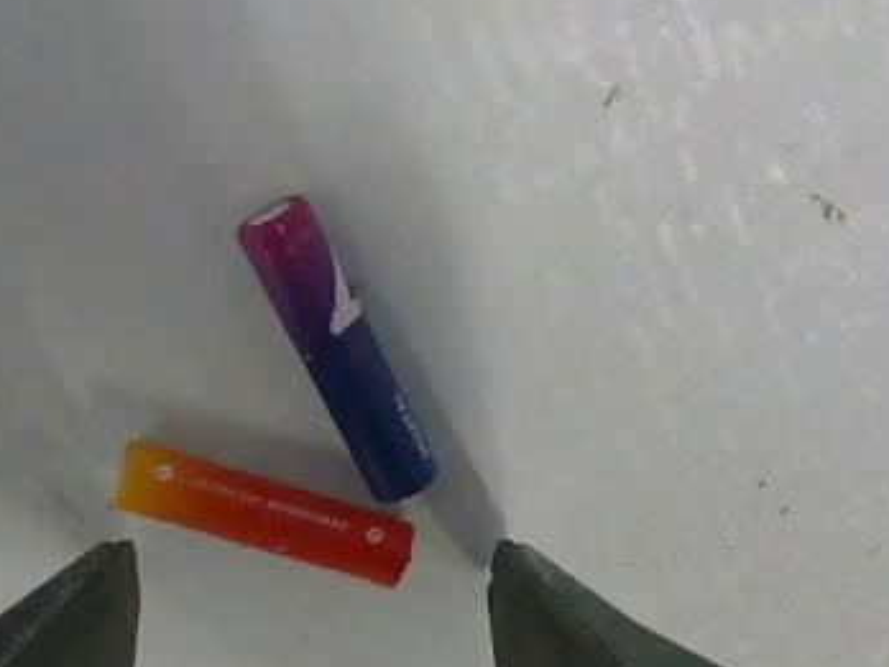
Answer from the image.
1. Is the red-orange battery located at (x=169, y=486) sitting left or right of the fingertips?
My answer: left.
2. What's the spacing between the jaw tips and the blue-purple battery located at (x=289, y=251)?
That's about 1.9 inches.
